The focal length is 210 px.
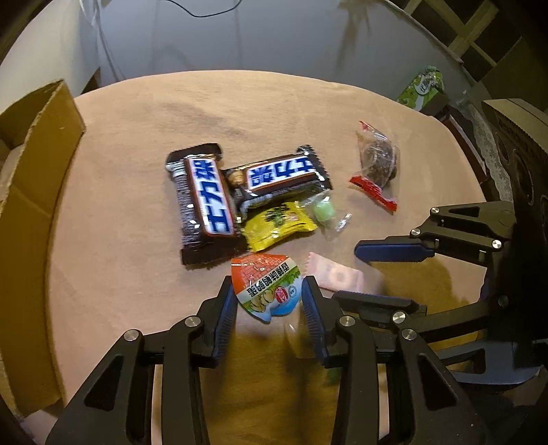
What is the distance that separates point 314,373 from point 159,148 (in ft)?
0.646

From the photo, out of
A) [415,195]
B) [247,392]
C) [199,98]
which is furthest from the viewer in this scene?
[415,195]

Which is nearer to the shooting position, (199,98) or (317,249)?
(317,249)

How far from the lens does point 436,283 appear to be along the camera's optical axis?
0.162 meters

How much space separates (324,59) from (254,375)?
82.0 centimetres

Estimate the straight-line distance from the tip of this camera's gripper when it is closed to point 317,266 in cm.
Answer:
3.3

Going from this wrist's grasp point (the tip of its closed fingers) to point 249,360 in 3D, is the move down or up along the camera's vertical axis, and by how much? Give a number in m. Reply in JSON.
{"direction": "down", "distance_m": 0.042}

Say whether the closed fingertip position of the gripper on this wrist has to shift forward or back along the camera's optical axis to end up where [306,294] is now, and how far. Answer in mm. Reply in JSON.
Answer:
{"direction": "back", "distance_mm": 22}

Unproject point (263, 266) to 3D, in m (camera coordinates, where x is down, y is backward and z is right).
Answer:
(0.019, -0.113, -0.004)

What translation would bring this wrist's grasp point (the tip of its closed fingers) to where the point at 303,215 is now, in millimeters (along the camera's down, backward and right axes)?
(-46, -10, 21)

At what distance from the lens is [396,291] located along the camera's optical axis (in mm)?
146

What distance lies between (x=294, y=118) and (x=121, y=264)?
18.9 centimetres

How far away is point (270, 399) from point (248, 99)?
0.247m

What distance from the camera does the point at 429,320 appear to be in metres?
0.070

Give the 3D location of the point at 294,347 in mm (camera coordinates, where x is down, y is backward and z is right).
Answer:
(71, -115, 13)

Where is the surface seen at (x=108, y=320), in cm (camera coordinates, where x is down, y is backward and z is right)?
(5.6, -9.4, -10.3)

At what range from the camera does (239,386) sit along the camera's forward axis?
0.100 metres

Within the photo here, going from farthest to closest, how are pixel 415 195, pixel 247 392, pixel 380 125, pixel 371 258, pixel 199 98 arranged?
pixel 380 125
pixel 415 195
pixel 199 98
pixel 371 258
pixel 247 392

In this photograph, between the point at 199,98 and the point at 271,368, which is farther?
the point at 199,98

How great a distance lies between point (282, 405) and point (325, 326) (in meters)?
0.077

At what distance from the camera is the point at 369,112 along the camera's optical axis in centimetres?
22.4

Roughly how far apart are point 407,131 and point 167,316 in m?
0.356

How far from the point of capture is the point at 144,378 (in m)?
0.053

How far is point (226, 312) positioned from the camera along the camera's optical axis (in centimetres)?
9.1

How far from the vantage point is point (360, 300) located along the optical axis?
10.5cm

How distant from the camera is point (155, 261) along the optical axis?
0.115 meters
